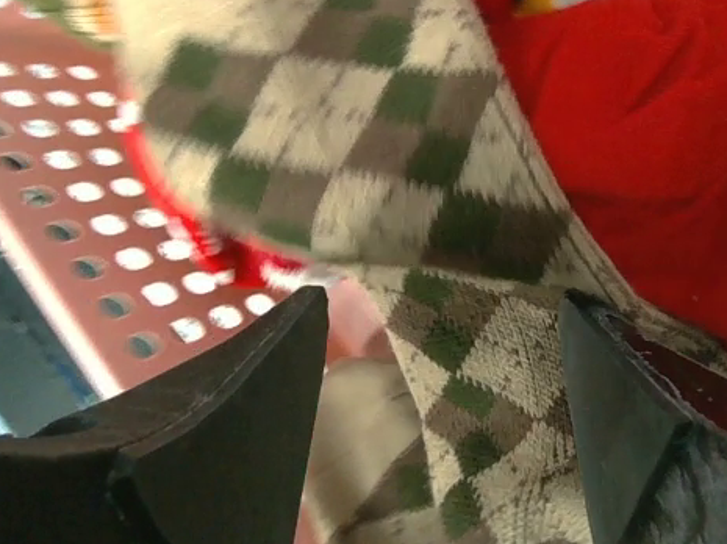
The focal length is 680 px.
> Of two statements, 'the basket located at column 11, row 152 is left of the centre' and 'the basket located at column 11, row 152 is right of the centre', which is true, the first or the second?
the first
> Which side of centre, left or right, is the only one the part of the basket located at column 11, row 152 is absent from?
right
